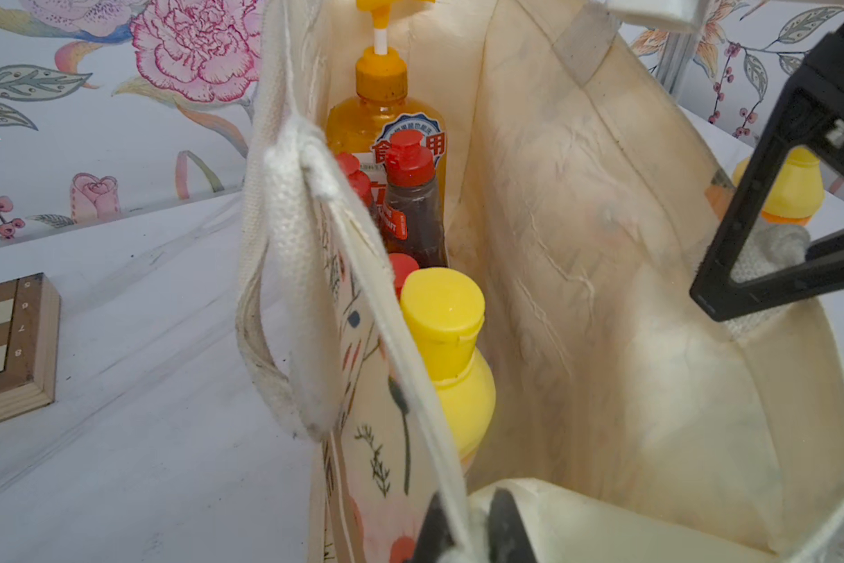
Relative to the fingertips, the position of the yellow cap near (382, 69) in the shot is higher.
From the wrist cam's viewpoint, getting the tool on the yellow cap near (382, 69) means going up.
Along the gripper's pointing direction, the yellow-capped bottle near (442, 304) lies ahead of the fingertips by 2.4 in.
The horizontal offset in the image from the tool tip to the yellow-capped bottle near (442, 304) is 0.4 in left.
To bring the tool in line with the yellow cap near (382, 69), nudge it left.
